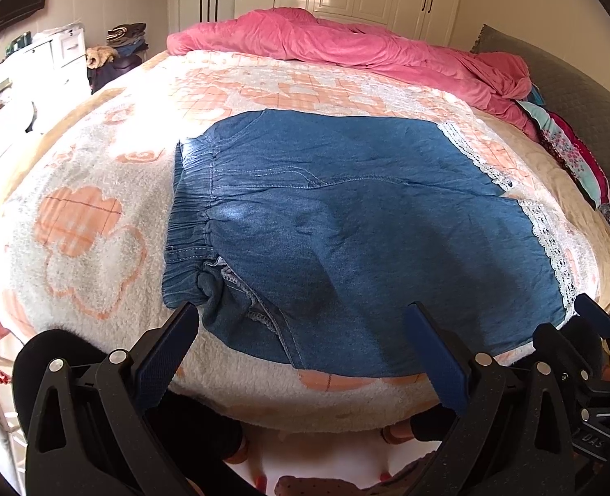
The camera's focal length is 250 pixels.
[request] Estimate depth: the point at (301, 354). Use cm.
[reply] 14.9
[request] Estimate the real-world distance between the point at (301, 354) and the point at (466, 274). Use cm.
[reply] 16.8
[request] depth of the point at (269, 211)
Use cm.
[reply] 19.6
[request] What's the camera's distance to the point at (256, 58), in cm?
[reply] 55.6
